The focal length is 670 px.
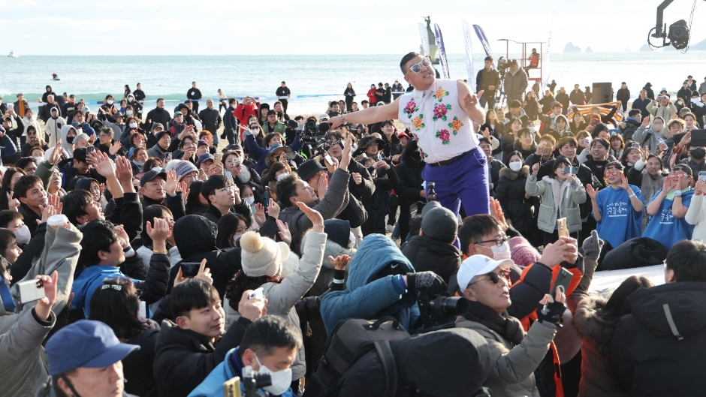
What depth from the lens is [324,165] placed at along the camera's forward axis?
24.3ft

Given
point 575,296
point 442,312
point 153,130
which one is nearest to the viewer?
point 442,312

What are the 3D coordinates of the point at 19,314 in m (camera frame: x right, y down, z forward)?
(-1.52, 0.53, 3.05)

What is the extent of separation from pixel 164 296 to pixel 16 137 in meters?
12.8

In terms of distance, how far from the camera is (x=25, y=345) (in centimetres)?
274

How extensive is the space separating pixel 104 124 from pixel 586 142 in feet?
32.5

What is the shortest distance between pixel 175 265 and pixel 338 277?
120cm

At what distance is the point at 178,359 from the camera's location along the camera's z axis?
2.77 meters

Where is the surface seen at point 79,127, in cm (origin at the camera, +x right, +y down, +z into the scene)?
(-553, -144, 1356)

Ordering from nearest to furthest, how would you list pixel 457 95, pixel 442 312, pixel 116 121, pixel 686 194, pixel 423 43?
pixel 442 312
pixel 457 95
pixel 686 194
pixel 116 121
pixel 423 43

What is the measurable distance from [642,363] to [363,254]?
132cm

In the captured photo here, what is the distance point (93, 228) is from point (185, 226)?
1.64 feet

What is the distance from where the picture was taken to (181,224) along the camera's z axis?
392 cm

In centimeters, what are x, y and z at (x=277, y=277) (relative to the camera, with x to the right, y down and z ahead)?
(-39, 40, 344)

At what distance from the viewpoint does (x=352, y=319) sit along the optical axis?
271 centimetres

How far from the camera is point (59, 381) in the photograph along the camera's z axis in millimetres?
2221

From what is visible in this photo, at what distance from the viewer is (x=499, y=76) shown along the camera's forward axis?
19531mm

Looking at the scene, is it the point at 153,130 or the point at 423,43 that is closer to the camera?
the point at 153,130

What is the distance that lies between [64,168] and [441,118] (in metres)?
4.80

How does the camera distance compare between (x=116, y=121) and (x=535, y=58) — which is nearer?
(x=116, y=121)

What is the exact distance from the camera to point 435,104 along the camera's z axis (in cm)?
496

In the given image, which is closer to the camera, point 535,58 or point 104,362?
point 104,362

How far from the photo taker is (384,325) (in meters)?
2.66
